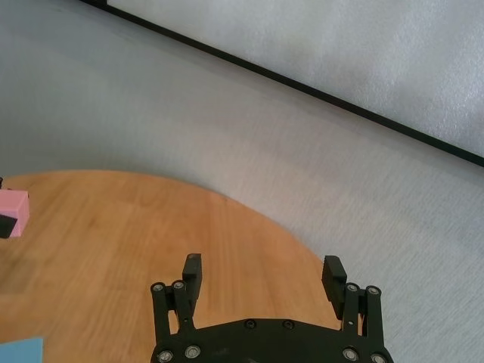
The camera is 28.1 cm above the table.
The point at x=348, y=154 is 17.4 cm above the table.
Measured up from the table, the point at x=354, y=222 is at 7.1 cm.
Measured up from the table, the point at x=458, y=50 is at 35.5 cm.
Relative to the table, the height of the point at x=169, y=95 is 13.7 cm.
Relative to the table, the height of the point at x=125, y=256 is 0.0 cm.
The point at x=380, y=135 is 22.1 cm above the table.
